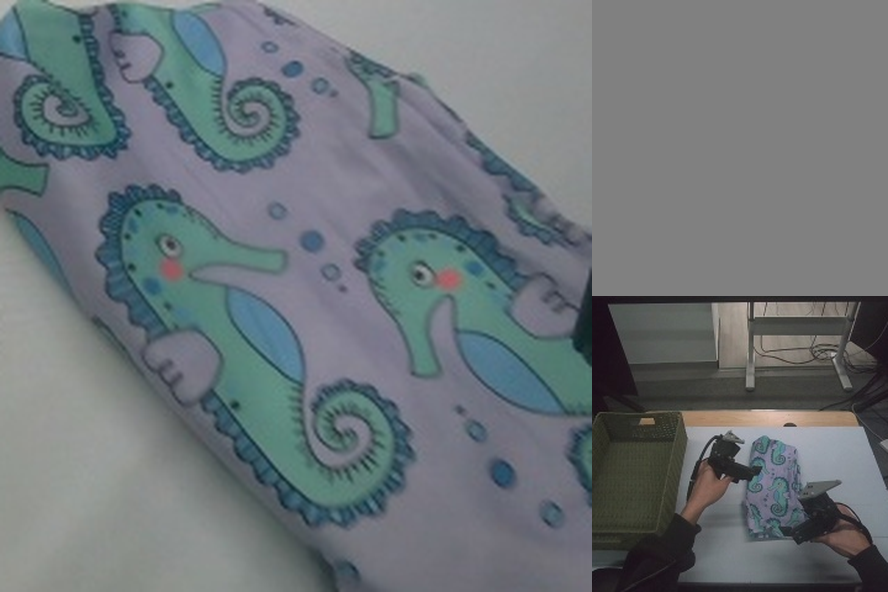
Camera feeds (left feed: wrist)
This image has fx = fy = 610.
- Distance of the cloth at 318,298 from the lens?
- 20.2 centimetres.
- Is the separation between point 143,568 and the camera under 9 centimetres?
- Nope.
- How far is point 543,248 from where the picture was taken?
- 21.4 centimetres.
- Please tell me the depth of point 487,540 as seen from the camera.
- 16.9 centimetres.
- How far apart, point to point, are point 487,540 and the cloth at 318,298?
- 8.6 centimetres.
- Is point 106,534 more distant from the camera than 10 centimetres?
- Yep.
